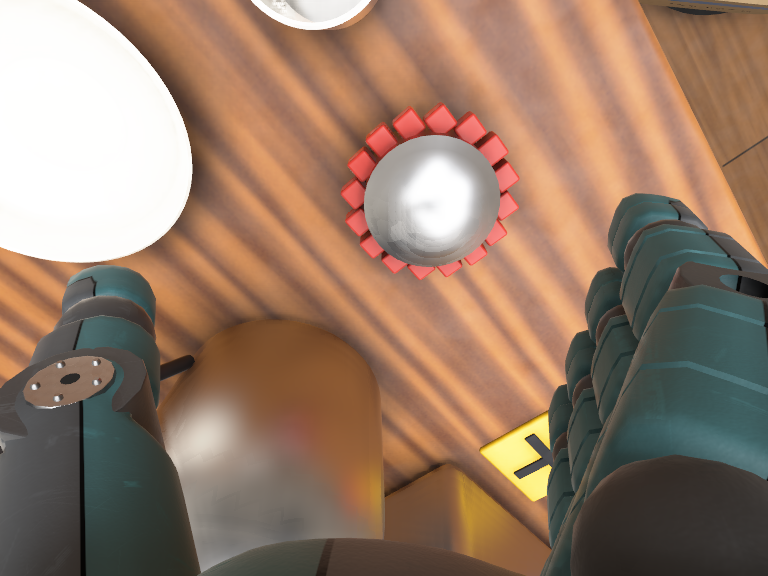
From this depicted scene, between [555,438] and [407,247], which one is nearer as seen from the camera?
[555,438]

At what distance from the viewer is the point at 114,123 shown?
0.313 metres

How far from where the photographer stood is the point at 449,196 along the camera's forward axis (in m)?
0.272

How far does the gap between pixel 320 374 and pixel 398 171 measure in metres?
0.168

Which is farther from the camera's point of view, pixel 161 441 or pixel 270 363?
pixel 270 363

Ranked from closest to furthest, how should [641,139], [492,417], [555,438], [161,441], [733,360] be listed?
[733,360] → [161,441] → [555,438] → [641,139] → [492,417]

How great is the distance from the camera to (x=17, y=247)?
31.5 cm

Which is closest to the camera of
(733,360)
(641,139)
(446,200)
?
(733,360)

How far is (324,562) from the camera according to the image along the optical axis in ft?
0.112

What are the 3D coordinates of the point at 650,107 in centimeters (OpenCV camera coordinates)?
(19.0, -12.8, 31.8)

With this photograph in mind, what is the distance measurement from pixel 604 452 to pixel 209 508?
0.232m

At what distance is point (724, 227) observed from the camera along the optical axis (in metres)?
0.361

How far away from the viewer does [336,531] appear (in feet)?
0.841

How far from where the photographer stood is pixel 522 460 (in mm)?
483

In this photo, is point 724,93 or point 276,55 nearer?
point 276,55

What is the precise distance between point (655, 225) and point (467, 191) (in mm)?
154

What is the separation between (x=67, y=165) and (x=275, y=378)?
0.217 metres

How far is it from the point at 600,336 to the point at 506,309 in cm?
25.6

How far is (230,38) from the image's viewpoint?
0.298 m

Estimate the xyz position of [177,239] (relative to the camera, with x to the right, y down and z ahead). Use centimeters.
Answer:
(-16.9, -4.0, 36.7)

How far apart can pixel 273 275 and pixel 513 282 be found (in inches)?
8.12

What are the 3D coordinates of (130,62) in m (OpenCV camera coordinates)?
(-0.160, -0.142, 0.282)

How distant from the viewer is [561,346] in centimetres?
41.8
